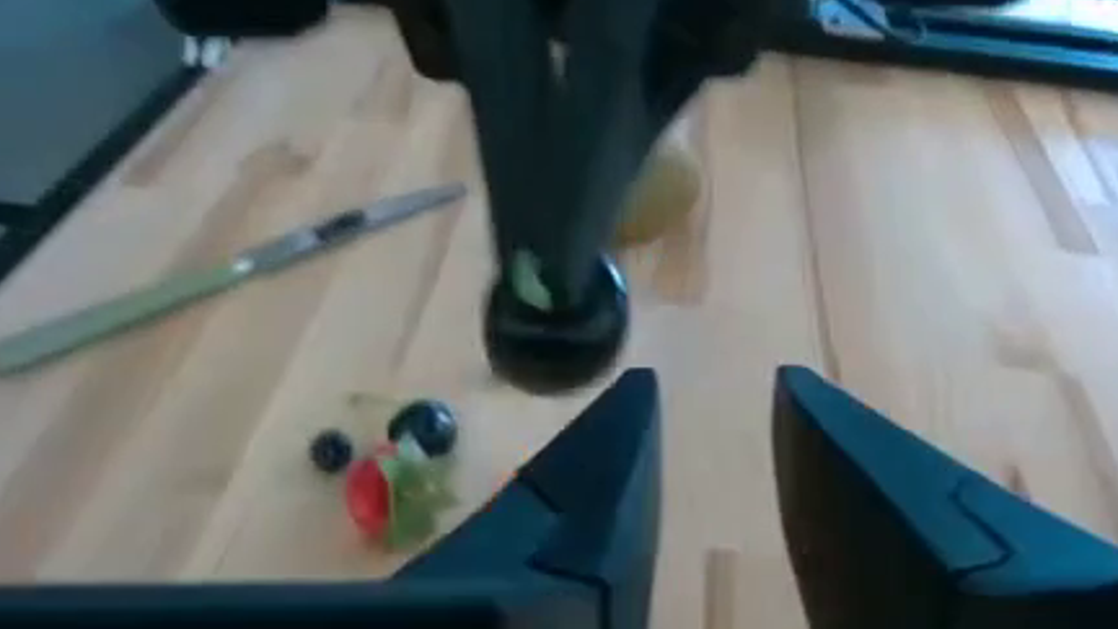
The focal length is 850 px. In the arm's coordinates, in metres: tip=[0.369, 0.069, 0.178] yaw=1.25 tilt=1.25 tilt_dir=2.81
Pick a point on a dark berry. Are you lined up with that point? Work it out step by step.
Dark berry: at (549, 322)
Where the gripper would land if it went straight down: below the image
Gap right in the image ≈ -0.025 m
Gap up in the image ≈ 0.016 m
Image right, in the arm's axes = (cos(yaw), sin(yaw)) = (cos(1.25), sin(1.25)) = (0.315, 0.949)
Image up, in the arm's axes = (-sin(yaw), cos(yaw)) = (-0.949, 0.315)
Move = gap right · image right + gap up · image up = -0.025 · (0.315, 0.949) + 0.016 · (-0.949, 0.315) = (-0.023, -0.019) m
Target = tip + move = (0.369, 0.069) + (-0.023, -0.019) = (0.346, 0.050) m
Length of the move = √((-0.023)² + (-0.019)²) = 0.030 m
Lined up (within 0.02 m)? 0.030 ≥ 0.02, so no
